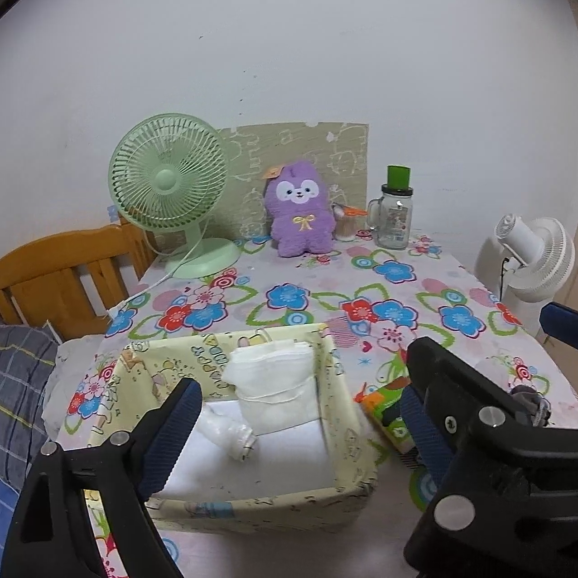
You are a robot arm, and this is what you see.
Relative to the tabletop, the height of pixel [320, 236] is 1.6 inches.
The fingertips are 5.8 inches off the tabletop.
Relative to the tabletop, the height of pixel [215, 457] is 0.0 inches.
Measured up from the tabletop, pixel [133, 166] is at 9.8 inches.
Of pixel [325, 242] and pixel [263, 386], pixel [325, 242] is lower.
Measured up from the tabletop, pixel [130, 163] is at 10.0 inches.
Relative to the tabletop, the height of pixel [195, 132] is 11.1 inches.
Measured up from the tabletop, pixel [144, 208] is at 6.7 inches.
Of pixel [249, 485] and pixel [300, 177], pixel [300, 177] is higher.
